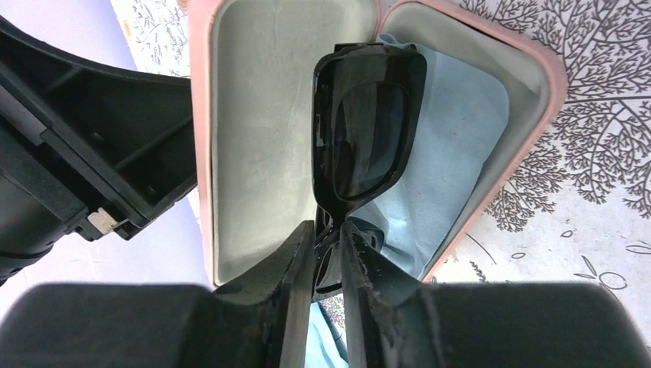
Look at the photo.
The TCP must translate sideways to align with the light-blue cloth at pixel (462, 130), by 5.3 cm to the right.
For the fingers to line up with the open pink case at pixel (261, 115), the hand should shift 2.4 cm to the left.
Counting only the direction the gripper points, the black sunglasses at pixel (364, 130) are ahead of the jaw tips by 1.2 cm.
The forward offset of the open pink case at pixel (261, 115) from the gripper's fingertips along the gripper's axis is 1.7 cm.
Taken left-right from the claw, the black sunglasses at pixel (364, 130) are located 1.4 cm to the right.
